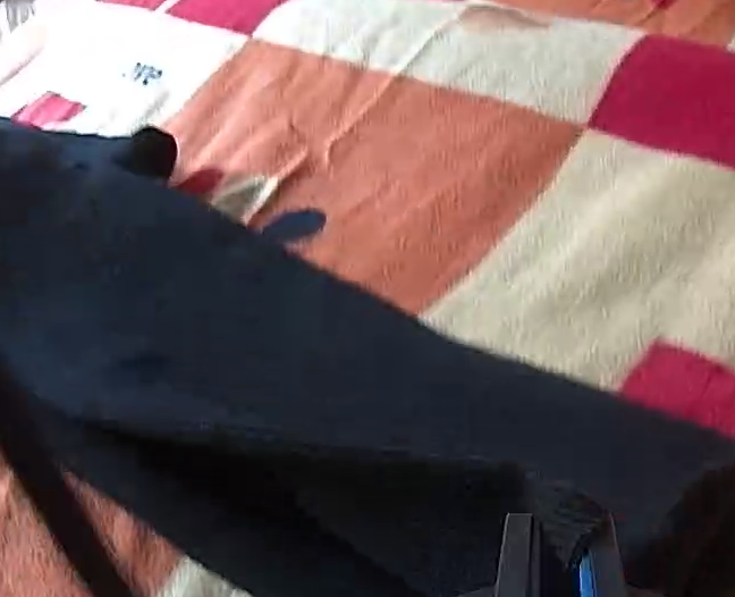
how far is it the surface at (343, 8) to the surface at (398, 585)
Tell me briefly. Looks like 0.401 m.
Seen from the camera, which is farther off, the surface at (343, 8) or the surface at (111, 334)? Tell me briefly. The surface at (343, 8), I'd say.
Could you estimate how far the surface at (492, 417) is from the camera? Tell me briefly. Somewhere near 0.189 m.
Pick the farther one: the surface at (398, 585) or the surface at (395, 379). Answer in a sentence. The surface at (395, 379) is the farther one.
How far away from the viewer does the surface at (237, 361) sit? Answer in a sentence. It's roughly 0.214 m from the lens.
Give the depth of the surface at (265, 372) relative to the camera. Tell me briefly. About 0.209 m.
